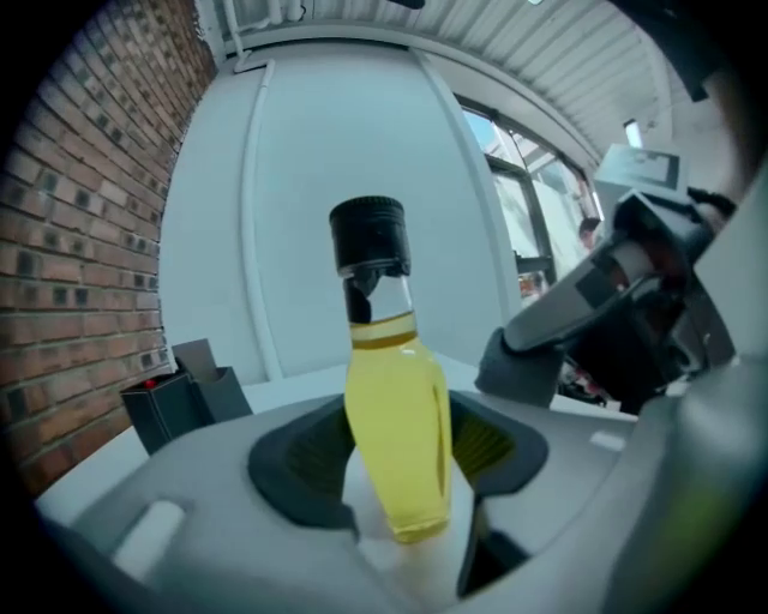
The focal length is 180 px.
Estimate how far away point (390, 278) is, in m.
0.073
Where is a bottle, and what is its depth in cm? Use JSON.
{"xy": [396, 395], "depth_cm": 7.0}
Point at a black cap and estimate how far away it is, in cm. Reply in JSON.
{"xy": [366, 224], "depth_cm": 6.8}
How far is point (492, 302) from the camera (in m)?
0.658
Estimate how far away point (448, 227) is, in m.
0.611
